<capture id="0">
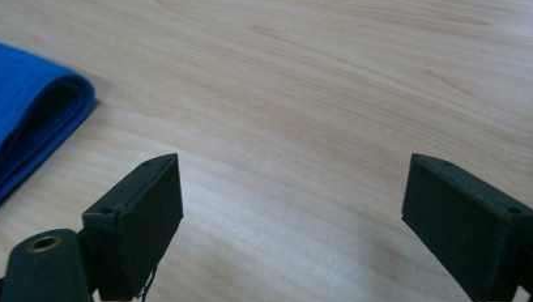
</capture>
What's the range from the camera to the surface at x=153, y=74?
It's about 18.2 centimeters away.

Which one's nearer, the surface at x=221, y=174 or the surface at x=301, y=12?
the surface at x=221, y=174

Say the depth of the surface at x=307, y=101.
15.9 centimeters.

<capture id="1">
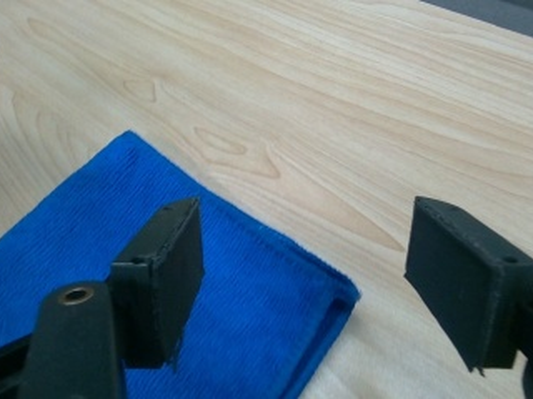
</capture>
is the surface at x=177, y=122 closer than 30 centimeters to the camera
Yes

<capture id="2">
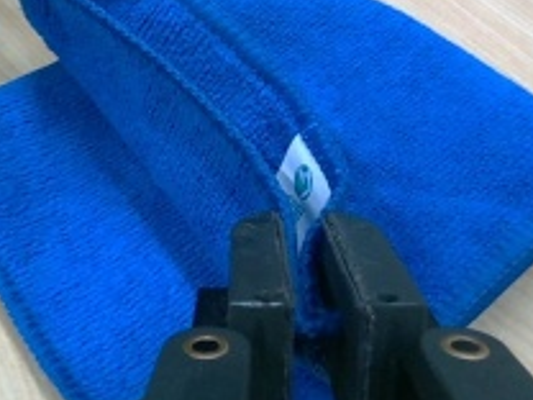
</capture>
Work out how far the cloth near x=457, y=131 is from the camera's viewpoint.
It's about 14.9 centimeters away.

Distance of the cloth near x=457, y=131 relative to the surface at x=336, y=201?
Somewhere around 6.0 centimeters.

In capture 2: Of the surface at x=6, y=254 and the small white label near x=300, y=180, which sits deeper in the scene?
That's the surface at x=6, y=254.

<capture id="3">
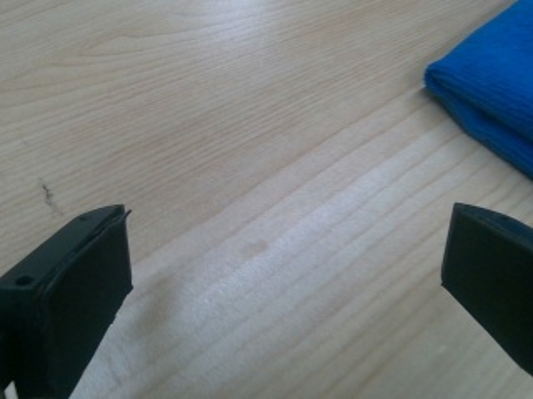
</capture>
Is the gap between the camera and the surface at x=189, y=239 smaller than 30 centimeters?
Yes

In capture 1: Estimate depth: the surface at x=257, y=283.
15.7 centimeters, roughly.

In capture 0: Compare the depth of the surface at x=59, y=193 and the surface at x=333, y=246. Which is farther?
The more distant is the surface at x=59, y=193.

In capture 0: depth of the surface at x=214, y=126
That's 15.6 centimeters.

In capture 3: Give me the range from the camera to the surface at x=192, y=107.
The camera is 15.6 centimeters from the surface at x=192, y=107.

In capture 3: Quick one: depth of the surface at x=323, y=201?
Around 14.0 centimeters.

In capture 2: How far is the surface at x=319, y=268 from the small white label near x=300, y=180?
Close to 2.3 centimeters.

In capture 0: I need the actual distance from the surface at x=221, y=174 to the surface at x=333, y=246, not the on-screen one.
Estimated: 6.2 centimeters.

